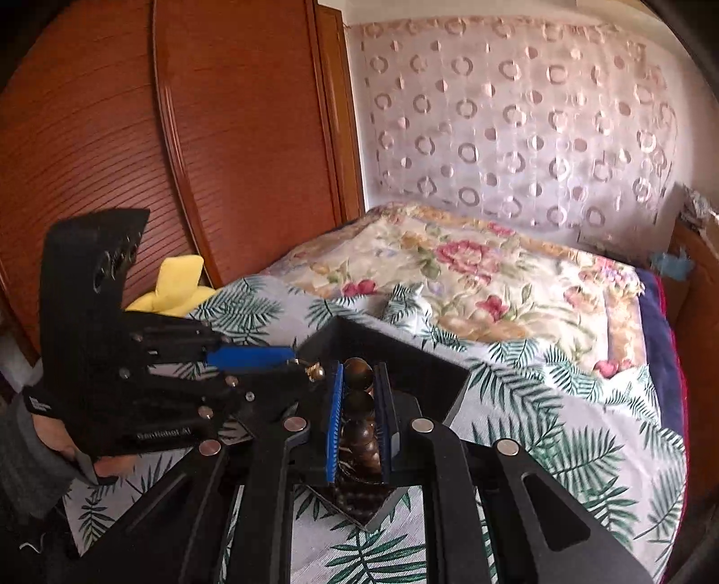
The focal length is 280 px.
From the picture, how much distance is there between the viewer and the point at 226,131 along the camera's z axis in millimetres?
725

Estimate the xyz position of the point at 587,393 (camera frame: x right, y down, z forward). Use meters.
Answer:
(0.463, 0.182, 0.392)

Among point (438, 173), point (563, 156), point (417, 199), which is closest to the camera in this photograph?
point (563, 156)

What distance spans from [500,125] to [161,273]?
190.6 centimetres

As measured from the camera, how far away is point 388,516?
0.15 m

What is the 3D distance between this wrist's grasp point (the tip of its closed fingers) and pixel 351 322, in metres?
0.11

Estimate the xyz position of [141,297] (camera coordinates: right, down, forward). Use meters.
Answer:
(-0.497, -0.013, 0.494)

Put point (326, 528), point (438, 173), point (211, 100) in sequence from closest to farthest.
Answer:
point (326, 528) < point (211, 100) < point (438, 173)

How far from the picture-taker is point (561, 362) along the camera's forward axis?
1.610 feet

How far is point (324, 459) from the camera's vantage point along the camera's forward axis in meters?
0.07

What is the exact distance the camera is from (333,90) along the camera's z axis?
1.00 meters

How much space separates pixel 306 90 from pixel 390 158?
1.17 metres

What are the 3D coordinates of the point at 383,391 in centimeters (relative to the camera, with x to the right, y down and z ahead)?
(0.9, 3.2, 9.6)

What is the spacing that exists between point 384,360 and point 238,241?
0.89m

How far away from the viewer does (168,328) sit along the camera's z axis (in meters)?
0.16

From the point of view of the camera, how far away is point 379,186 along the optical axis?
2.15m

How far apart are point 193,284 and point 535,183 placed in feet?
6.24

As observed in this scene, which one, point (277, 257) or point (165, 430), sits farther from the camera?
point (277, 257)

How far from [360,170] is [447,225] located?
50.68 inches

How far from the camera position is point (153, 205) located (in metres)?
0.64

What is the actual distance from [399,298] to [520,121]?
60.46 inches

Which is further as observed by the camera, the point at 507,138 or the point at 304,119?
the point at 507,138

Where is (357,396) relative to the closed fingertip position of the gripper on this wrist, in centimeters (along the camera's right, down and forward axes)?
(-0.1, 0.3, -1.8)

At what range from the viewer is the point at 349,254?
0.97 meters

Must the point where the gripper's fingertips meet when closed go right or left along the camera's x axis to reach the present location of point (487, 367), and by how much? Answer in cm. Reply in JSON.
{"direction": "right", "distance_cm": 12.4}

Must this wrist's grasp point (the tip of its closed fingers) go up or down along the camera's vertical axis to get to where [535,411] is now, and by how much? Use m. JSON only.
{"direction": "down", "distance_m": 0.059}
